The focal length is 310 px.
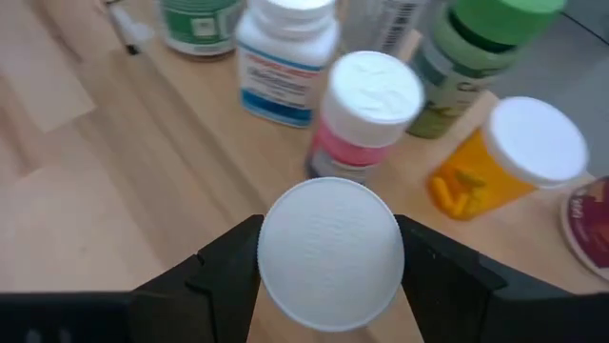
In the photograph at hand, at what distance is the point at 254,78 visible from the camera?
17.2 centimetres

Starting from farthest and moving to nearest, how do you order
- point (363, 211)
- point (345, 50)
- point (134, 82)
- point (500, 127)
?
point (134, 82), point (345, 50), point (500, 127), point (363, 211)

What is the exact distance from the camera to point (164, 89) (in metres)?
0.26

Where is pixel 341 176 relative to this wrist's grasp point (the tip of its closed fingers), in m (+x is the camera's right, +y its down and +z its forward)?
(0.008, -0.017, 0.048)

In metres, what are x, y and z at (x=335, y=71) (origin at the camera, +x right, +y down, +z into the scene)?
(0.013, -0.041, 0.123)

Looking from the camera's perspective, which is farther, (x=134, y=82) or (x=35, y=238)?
(x=134, y=82)

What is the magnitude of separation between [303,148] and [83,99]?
7.32 inches

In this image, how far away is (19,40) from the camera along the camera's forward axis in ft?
0.85

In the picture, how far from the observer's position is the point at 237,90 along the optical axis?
0.688 feet

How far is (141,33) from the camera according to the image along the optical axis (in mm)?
222

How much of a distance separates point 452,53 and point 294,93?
84 millimetres

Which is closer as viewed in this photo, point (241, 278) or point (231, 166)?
point (241, 278)

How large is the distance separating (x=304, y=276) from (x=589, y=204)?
186 millimetres

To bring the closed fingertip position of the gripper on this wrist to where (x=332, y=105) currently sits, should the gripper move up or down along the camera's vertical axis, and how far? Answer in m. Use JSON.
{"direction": "up", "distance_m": 0.046}

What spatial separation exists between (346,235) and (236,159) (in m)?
0.11

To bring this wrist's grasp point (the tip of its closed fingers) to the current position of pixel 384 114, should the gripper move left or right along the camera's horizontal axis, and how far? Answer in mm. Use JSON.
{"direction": "right", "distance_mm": 20}

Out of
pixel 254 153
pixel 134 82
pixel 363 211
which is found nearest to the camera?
pixel 363 211

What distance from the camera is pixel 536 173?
0.13m

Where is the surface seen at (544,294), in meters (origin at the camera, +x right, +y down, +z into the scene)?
(0.043, 0.022, 0.055)

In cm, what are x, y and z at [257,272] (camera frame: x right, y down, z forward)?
(-1.4, 2.9, 9.2)

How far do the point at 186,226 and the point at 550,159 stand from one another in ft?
0.68

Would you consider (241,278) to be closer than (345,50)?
Yes

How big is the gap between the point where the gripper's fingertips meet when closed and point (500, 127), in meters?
0.09

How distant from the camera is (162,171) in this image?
225 mm

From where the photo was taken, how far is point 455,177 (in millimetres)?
169

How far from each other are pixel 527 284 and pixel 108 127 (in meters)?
0.27

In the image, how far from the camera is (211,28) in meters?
0.19
